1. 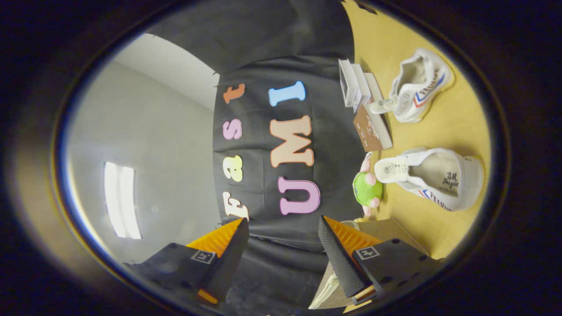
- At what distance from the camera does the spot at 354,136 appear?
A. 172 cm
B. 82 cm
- B
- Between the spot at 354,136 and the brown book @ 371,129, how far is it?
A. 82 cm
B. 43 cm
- B
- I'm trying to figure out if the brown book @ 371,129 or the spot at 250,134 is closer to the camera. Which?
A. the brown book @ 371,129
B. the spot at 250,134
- A
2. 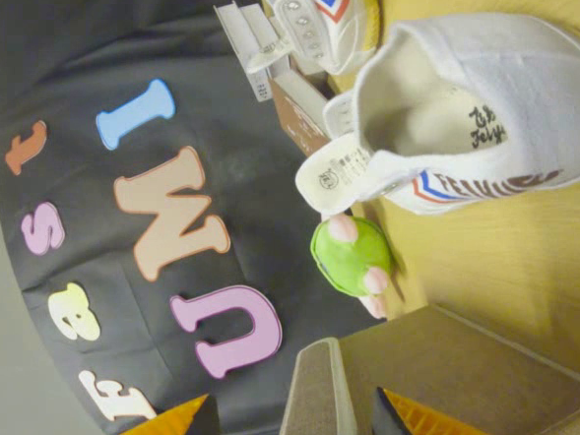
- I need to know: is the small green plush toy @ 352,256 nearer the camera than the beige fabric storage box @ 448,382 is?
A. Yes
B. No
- B
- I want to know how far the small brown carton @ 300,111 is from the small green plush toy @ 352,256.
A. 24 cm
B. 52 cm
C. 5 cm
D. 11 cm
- A
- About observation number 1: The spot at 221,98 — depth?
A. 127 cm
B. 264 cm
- A
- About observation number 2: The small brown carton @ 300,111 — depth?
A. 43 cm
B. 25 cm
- A
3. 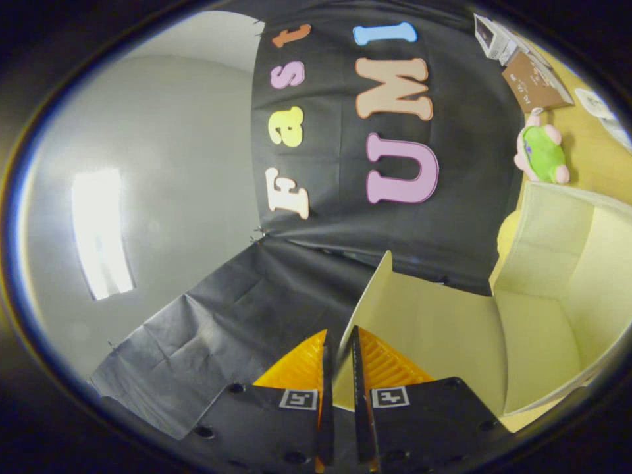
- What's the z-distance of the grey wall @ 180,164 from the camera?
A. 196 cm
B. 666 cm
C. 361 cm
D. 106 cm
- D
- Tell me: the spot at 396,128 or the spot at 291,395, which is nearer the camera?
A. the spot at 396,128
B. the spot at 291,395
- B
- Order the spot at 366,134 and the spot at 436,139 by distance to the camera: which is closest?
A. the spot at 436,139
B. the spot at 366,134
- A
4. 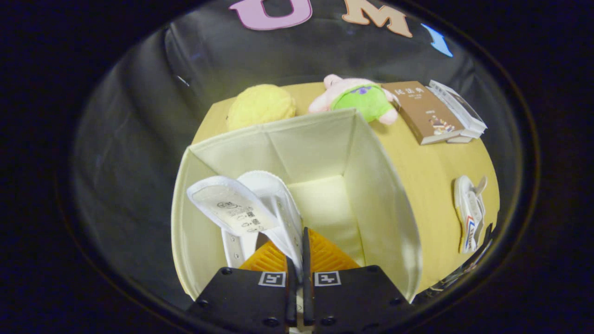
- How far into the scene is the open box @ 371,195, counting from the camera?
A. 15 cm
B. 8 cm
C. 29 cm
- A
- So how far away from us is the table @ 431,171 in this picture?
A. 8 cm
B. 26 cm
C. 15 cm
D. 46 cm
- B
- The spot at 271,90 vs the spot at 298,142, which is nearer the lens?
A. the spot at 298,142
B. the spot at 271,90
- A
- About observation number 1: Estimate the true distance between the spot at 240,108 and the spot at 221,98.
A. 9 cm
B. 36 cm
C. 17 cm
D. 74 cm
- B
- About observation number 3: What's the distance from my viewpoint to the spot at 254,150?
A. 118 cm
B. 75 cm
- A
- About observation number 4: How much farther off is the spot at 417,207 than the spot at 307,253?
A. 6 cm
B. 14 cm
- B
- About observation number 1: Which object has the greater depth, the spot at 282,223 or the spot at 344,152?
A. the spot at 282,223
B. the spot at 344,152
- A
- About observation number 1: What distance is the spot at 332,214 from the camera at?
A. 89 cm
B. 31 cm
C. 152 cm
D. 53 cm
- A
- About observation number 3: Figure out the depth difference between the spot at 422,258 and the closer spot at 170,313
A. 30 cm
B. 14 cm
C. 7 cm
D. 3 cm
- A
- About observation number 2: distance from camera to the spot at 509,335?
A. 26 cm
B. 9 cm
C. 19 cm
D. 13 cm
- C
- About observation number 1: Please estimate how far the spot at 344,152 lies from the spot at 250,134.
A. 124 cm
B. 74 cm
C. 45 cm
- B
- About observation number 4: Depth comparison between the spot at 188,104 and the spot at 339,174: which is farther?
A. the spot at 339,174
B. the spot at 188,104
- B
